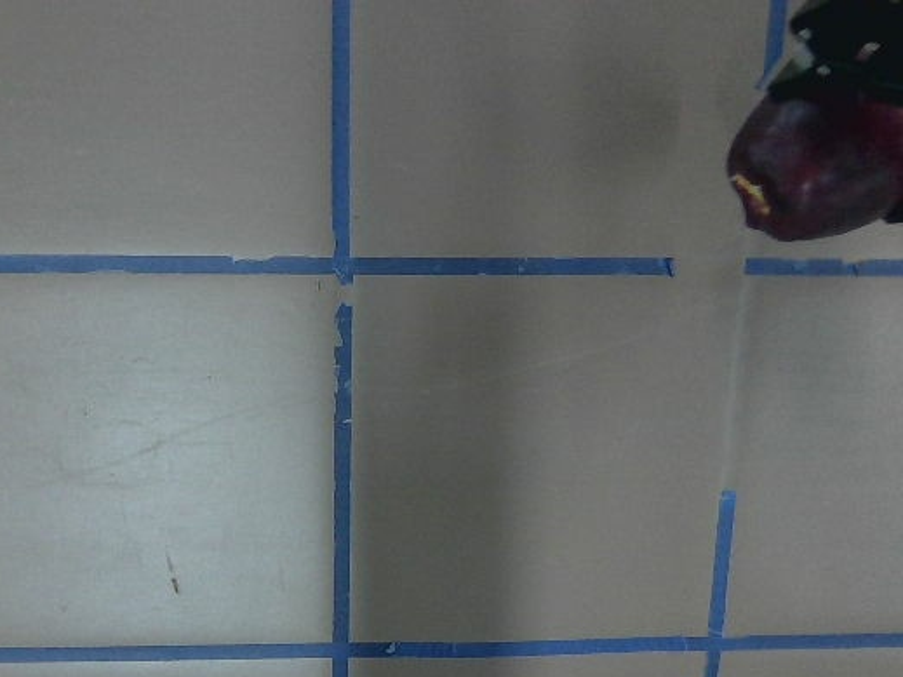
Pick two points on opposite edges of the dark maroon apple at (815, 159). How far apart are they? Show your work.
Physical size ≈ 6.7 cm
Endpoints: (815, 91), (815, 237)
Size in the image = 237 − 91 = 146 px
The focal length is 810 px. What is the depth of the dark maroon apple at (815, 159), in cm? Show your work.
Depth = focal length × physical size / size in the image = 810 × 6.7 / 146 = 37.2 cm
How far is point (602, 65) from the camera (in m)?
0.448
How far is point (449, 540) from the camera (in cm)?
49.6
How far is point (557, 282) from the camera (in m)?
0.469
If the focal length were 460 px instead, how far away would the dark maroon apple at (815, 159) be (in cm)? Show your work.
Depth = focal length × physical size / size in the image = 460 × 6.7 / 146 = 21.1 cm
